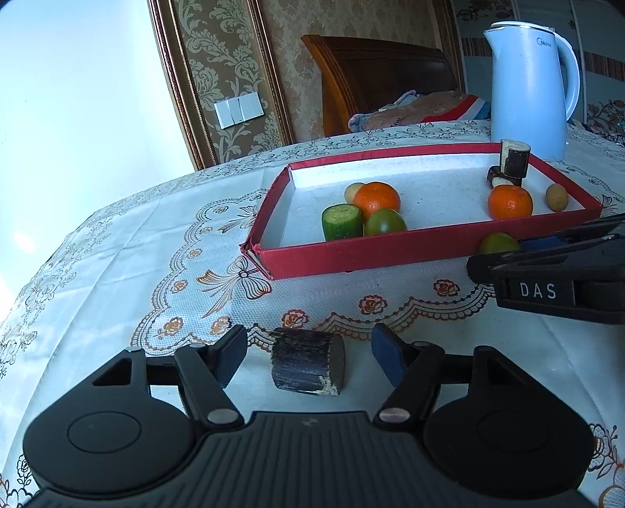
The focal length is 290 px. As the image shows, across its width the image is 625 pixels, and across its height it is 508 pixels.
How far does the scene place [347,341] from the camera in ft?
0.56

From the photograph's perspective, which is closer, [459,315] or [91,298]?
[459,315]

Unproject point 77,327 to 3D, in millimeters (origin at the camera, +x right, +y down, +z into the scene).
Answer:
(-240, 70, 227)

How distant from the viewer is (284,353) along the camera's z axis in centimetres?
13.4

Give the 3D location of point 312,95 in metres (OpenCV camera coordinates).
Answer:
(0.013, -0.711, 1.123)

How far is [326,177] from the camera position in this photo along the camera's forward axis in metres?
0.36

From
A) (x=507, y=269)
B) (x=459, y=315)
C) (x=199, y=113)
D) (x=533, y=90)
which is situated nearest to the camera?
(x=507, y=269)

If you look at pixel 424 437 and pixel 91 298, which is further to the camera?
pixel 91 298

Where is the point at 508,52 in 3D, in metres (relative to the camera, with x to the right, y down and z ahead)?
(0.309, -0.322, 0.286)

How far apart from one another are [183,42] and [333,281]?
88.1 cm

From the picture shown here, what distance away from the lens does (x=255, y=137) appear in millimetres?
939

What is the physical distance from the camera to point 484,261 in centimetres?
16.4

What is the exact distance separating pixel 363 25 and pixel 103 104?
4.602 feet

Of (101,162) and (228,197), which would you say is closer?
(228,197)

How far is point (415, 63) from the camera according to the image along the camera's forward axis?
1541 millimetres

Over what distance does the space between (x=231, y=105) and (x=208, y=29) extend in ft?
0.95

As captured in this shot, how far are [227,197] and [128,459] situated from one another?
0.40m

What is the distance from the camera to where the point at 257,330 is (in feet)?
0.62

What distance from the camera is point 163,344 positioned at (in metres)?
0.19

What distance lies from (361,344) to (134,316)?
19.6cm

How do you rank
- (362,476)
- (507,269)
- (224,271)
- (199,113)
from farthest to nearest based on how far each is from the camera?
(199,113)
(224,271)
(507,269)
(362,476)

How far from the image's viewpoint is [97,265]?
1.083 ft

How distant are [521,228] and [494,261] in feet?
0.20
